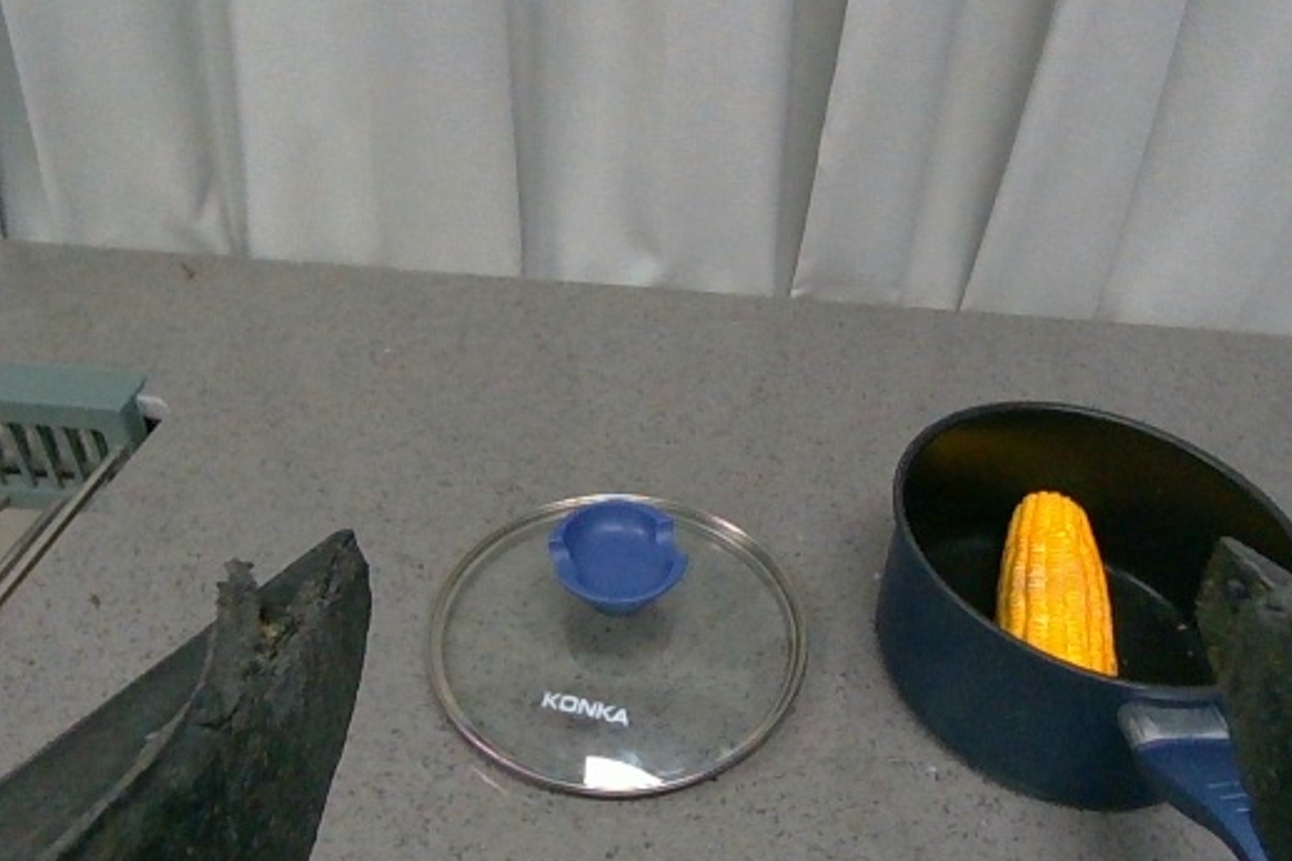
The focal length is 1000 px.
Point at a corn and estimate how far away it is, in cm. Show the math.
Pixel: (1053, 577)
Edges: (1000, 593), (1104, 579)
Size in the image = sqrt((1104 - 1000)^2 + (593 - 579)^2) = 105 px
Real size ≈ 4.5 cm
Depth = focal length * real size / size in the image = 1000 * 4.5 / 105 = 42.9 cm
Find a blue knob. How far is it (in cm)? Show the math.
Pixel: (617, 557)
Edges: (559, 579), (673, 533)
Size in the image = sqrt((673 - 559)^2 + (579 - 533)^2) = 123 px
Real size ≈ 5.4 cm
Depth = focal length * real size / size in the image = 1000 * 5.4 / 123 = 43.9 cm
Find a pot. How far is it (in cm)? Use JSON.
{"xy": [1061, 732], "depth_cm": 36.8}
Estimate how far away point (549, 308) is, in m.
0.70
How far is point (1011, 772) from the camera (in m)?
0.39
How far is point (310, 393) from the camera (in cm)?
60.2
